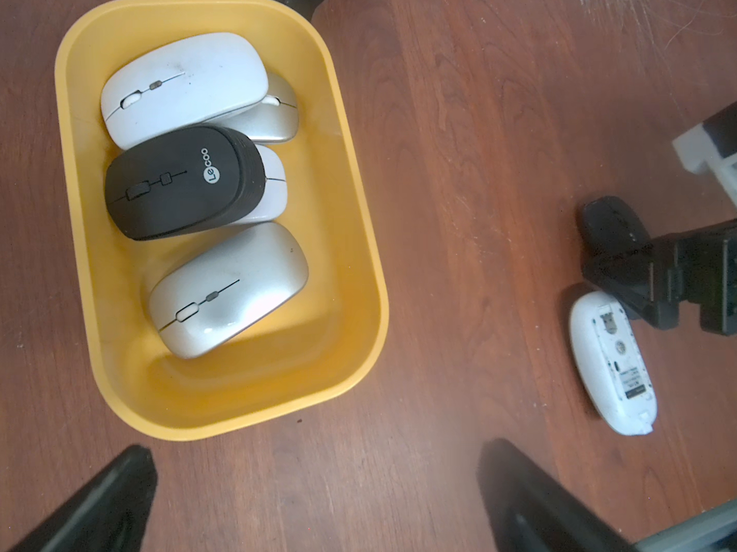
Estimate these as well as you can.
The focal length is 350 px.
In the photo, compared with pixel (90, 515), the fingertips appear higher.
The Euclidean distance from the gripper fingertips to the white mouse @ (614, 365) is 316 millimeters.
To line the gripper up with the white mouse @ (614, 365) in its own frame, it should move 246 millimeters right and 120 millimeters down.
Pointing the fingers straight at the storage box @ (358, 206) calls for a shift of 24 millimeters right and 14 millimeters up.
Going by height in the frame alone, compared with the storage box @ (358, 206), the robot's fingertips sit lower.
